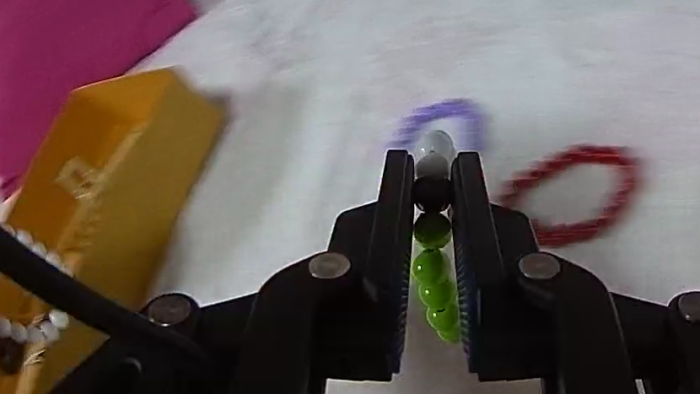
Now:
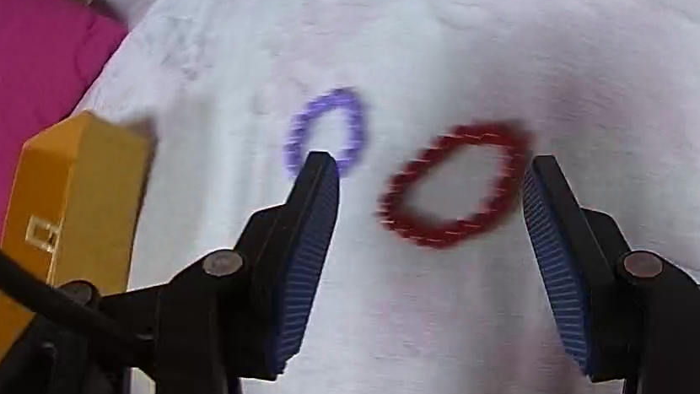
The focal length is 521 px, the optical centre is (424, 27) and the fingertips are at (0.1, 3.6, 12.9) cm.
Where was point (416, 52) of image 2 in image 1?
[536, 79]
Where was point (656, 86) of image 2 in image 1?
out of view
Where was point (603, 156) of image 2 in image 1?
out of view
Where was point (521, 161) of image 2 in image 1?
[631, 180]
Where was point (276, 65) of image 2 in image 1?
[382, 70]
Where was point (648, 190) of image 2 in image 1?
out of view
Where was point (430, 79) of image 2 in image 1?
[550, 103]
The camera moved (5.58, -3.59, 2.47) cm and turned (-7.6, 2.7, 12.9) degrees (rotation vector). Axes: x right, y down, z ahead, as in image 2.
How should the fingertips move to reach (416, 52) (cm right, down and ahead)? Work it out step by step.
Same point in image 1: (536, 79)
Lens distortion: small
With the camera's turn undone = (536, 79) rotated by (7.6, -2.7, -12.9) degrees = (512, -13)
Parallax in x = 512 − 416 = 96 px
Pixels from centre = 512 − 424 = 88 px
Depth = (focal length × move right − pixels from centre × move ahead) ÷ parallax = (521 × 5.58 − 88 × 2.47) ÷ 96 = (2907.18 − 217.36) ÷ 96 = 2689.82 ÷ 96 = 28.0 cm
Right of the camera = (x − centre x) × depth ÷ focal length = (416 − 424) × 28.0 ÷ 521 = -0.4 cm
Down from the camera = (y − centre y) × depth ÷ focal length = (52 − 27) × 28.0 ÷ 521 = 1.3 cm
Offset = (right, down, depth) − fingertips = (-0.4, 1.3, 28.0) − (0.1, 3.6, 12.9) = (-0.5, -2.3, 15.1) cm
Would closing now pinch that exact spot? no
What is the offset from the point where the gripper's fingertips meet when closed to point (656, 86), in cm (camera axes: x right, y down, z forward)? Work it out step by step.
Same point in image 1: out of view, so can't triangulate
Depth ≈ 19.6 cm
Right of the camera ≈ 9.5 cm
Down from the camera ≈ 2.4 cm
Offset = (right, down, depth) − fingertips = (9.5, 2.4, 19.6) − (0.1, 3.6, 12.9) = (9.4, -1.2, 6.7) cm
Would closing now pinch that exact spot? no
